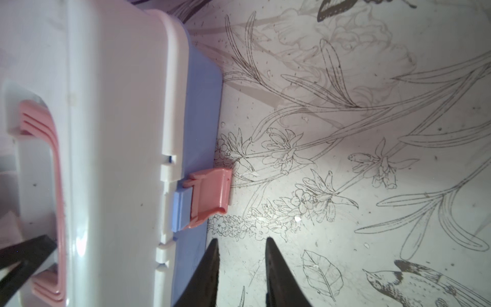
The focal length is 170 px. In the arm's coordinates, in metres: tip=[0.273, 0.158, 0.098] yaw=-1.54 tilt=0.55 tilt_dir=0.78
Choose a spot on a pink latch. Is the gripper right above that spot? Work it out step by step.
Pink latch: at (208, 181)
Where the gripper would land: (276, 196)
Gap right in the image ~ -0.054 m
Gap up in the image ~ 0.019 m
Image right, in the arm's axes = (cos(yaw), sin(yaw)) = (cos(-1.54), sin(-1.54)) = (0.031, -1.000)
Image up, in the arm's axes = (-sin(yaw), cos(yaw)) = (1.000, 0.031)
Move = gap right * image right + gap up * image up = -0.054 * (0.031, -1.000) + 0.019 * (1.000, 0.031) = (0.017, 0.055) m
Target = tip + move = (0.273, 0.158) + (0.017, 0.055) = (0.290, 0.213) m
Length of the move = sqrt(0.017**2 + 0.055**2) = 0.058 m
Lined up (within 0.02 m)? 0.058 >= 0.02, so no
